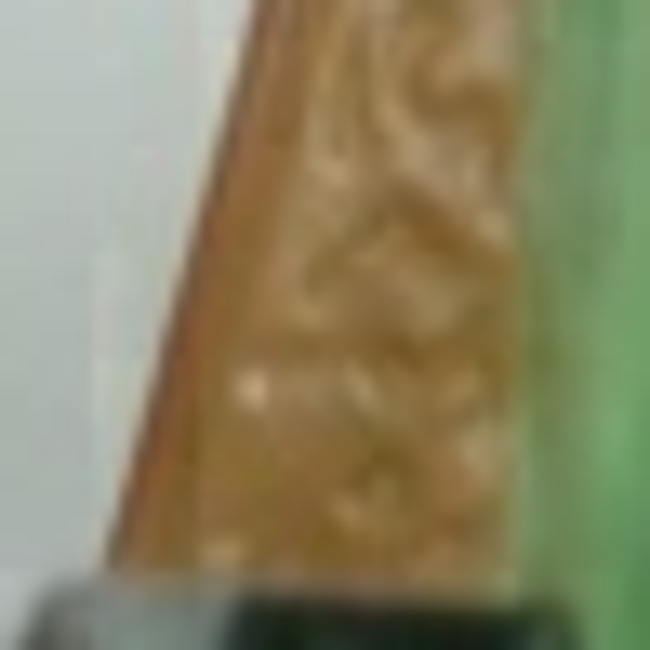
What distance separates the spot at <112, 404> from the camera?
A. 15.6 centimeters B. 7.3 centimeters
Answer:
A
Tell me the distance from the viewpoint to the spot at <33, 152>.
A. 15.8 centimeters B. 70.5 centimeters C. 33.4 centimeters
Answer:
A
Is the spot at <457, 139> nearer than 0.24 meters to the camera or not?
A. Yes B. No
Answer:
A
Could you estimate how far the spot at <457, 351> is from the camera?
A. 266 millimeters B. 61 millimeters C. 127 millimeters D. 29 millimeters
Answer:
C
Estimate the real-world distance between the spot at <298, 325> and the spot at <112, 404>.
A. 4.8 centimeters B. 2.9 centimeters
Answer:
B
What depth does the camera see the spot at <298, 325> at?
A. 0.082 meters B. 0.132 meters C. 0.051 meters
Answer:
B
